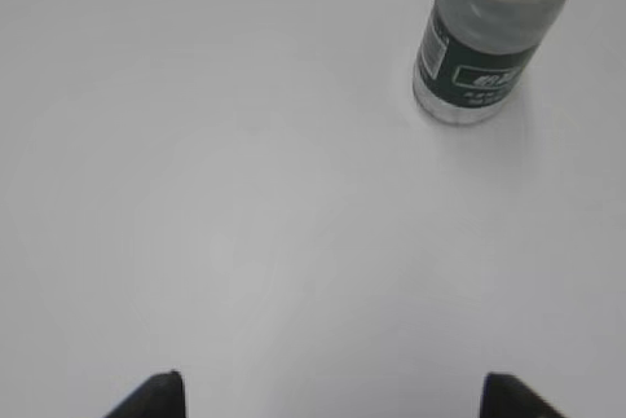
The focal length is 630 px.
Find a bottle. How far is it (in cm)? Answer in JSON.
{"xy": [494, 12], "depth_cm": 28.3}
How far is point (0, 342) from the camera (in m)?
0.340
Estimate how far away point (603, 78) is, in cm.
38.9
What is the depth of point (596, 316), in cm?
34.6
